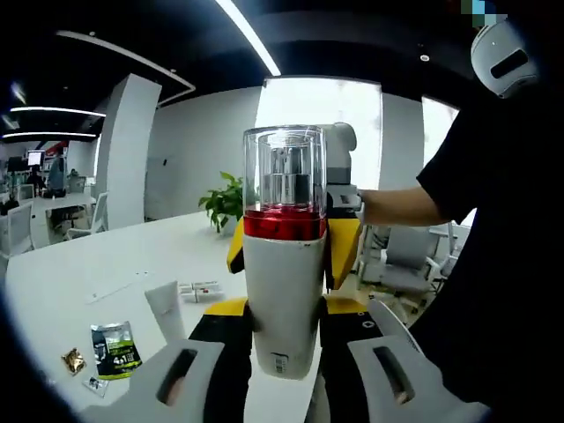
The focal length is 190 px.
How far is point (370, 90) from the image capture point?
206.7cm

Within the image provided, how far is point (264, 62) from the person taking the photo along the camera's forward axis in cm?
173.8

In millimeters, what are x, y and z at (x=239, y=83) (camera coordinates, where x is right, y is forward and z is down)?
(-770, 2488, -2124)

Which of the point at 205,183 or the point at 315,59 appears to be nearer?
the point at 315,59

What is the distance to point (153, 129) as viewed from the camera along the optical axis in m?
2.924

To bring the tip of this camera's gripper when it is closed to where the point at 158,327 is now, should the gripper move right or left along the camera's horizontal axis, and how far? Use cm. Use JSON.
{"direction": "left", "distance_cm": 29.1}

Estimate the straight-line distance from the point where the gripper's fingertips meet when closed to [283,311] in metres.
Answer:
0.041

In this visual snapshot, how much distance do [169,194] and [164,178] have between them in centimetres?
34.3

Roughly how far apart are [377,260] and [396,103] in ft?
7.070

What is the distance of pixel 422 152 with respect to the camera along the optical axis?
1.951m

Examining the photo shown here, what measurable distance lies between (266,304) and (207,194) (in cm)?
296.6

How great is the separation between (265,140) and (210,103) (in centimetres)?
339.0

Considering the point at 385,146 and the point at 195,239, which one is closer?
the point at 195,239

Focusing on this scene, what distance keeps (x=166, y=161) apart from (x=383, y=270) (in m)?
3.769

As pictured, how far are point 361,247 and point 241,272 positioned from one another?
81.10 inches

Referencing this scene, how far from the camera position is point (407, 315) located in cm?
142.5

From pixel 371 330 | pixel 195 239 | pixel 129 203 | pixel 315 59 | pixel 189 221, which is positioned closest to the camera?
pixel 371 330

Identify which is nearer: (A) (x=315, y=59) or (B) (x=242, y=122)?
(A) (x=315, y=59)

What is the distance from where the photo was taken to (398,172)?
6.831ft

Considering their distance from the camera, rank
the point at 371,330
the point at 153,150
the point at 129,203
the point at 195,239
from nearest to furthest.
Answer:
the point at 371,330 → the point at 195,239 → the point at 129,203 → the point at 153,150

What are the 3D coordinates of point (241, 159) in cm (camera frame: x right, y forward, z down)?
(-65.5, 260.3, -76.9)

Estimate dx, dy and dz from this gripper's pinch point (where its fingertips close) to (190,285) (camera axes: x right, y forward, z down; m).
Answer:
(-0.272, 0.335, 0.165)

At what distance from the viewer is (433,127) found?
1.847 meters

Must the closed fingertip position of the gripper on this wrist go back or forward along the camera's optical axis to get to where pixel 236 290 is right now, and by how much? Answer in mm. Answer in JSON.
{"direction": "forward", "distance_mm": 405}

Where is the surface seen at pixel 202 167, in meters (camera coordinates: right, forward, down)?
(-1.347, 2.742, -0.706)

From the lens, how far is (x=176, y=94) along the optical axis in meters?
2.729

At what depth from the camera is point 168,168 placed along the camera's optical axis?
289.1 centimetres
